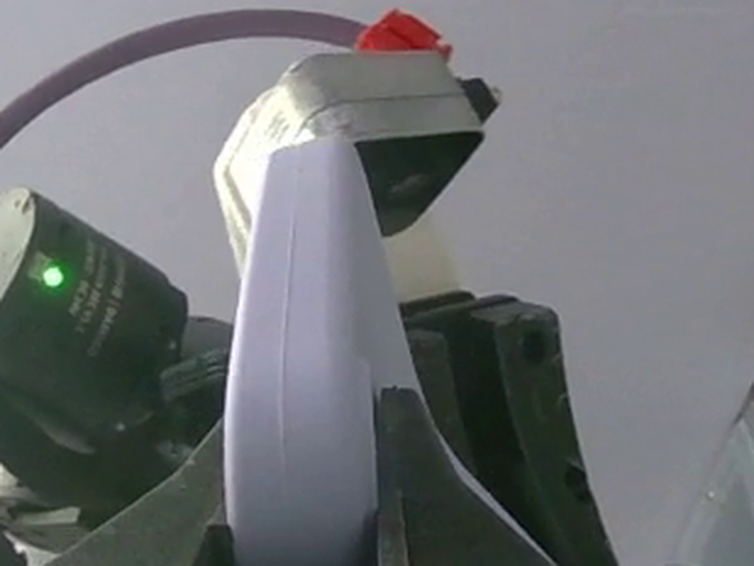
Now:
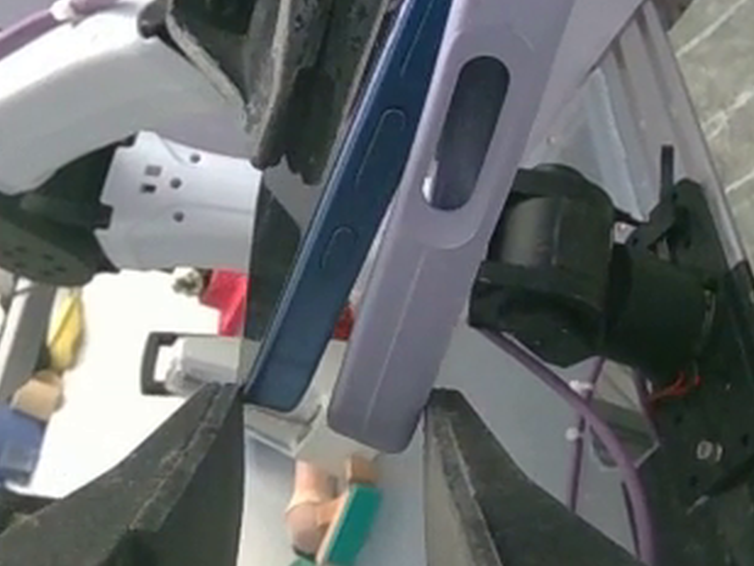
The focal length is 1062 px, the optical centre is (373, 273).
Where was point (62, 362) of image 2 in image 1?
out of view
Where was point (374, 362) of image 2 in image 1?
moved
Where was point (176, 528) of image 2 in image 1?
on the gripper
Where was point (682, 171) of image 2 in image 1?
out of view
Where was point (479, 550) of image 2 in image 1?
on the gripper
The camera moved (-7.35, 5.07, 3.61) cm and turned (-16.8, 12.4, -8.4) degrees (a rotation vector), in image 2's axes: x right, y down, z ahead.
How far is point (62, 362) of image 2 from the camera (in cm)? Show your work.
Same point in image 1: out of view, so can't triangulate
Estimated depth ≈ 317.7 cm
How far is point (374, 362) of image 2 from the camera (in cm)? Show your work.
Same point in image 1: it moved, so can't triangulate
Estimated depth ≈ 13.3 cm
